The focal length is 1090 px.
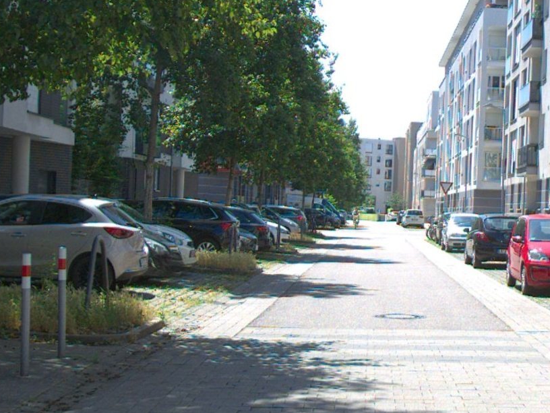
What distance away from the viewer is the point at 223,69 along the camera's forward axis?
25885 mm

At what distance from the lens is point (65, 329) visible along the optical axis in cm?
1238

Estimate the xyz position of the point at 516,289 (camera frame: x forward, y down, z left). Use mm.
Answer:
(21813, 1616, -4919)

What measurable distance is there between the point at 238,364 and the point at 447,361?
221cm

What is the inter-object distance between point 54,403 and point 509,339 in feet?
20.6

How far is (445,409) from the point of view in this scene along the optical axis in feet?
28.0

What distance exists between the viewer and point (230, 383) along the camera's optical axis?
31.8 feet

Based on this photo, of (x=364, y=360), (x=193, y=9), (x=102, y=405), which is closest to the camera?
(x=102, y=405)

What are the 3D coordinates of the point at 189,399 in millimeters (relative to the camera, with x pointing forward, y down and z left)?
(8959, 1485, 690)

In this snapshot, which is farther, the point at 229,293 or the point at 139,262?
the point at 229,293

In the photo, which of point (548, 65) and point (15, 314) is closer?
point (15, 314)

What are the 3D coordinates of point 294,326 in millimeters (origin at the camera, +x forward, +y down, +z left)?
(14722, 1533, -268)

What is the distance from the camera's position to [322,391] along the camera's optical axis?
9.36 metres

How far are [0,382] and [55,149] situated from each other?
2840 cm

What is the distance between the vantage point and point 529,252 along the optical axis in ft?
67.0

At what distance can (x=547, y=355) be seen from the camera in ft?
38.4

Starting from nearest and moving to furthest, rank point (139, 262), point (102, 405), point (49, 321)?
point (102, 405)
point (49, 321)
point (139, 262)

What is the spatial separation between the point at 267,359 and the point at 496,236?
19167 mm

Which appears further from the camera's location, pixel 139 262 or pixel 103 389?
pixel 139 262

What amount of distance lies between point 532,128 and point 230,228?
2936cm

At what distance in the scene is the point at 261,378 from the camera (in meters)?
9.94

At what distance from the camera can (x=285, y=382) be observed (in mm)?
9736

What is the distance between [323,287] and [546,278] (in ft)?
15.4
